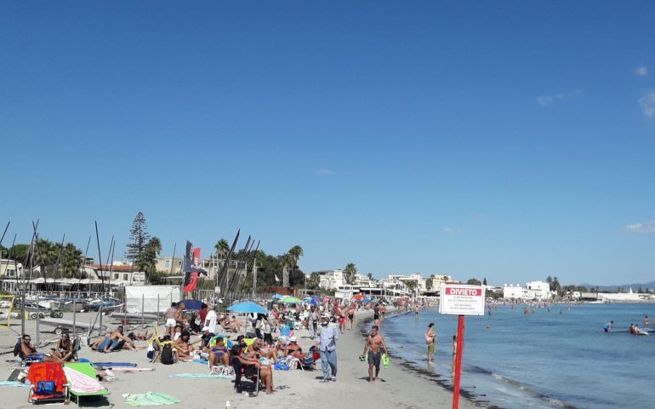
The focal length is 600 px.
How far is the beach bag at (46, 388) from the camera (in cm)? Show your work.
Endpoints: (35, 388), (56, 388)
True size ≈ 36.5 cm
Size in pixels = 56 − 35 = 21 px
Distance = focal length × true size / size in pixels = 600 × 36.5 / 21 = 1042.9 cm
